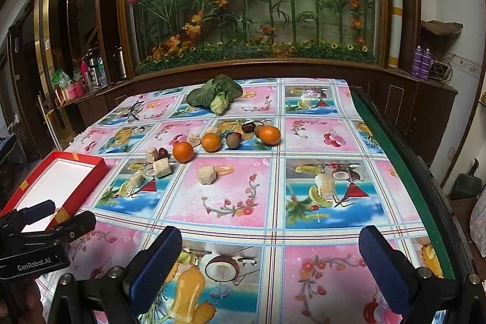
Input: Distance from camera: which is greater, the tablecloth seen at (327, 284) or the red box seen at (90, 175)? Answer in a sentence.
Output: The red box is the more distant one.
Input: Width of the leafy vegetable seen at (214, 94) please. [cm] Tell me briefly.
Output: roughly 9.3 centimetres
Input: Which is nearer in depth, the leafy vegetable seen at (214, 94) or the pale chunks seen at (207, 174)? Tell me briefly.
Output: The pale chunks.
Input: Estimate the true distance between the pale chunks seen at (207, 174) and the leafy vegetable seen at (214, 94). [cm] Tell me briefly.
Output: Approximately 24.0 centimetres.
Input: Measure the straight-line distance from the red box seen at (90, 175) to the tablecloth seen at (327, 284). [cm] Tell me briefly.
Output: Around 36.2 centimetres.
